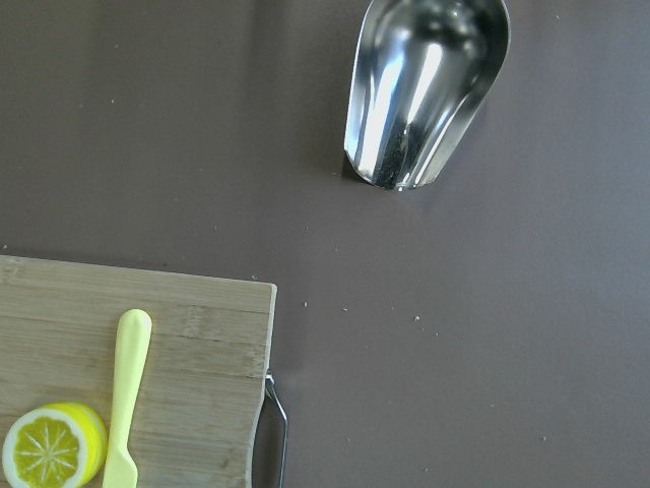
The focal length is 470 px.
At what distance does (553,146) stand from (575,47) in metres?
0.077

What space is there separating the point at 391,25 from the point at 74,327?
0.995 ft

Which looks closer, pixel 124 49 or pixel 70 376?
pixel 70 376

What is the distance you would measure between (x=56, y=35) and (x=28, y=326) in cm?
21.9

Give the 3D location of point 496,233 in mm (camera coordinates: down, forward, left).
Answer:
(-7, 341, -123)

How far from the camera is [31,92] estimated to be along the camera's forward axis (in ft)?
1.165

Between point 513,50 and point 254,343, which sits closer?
point 254,343

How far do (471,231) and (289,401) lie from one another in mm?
180

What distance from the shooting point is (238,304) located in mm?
326

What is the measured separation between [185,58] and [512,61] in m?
0.244

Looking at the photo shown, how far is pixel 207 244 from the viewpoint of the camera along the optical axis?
13.60 inches

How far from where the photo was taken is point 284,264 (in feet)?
1.127

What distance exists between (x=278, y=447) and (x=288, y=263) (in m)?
0.131

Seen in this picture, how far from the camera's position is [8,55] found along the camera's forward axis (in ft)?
1.172

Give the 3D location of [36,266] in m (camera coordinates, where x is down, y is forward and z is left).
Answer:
(0.017, 0.331, 0.205)

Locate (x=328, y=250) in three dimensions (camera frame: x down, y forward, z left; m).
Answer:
(0.006, 0.343, -0.002)

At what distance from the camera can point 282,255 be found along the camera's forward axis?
34.4 cm

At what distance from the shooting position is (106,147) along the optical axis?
0.351m

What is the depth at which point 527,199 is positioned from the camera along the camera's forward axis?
0.341 metres

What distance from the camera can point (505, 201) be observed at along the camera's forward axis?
0.342 metres

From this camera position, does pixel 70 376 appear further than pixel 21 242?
No
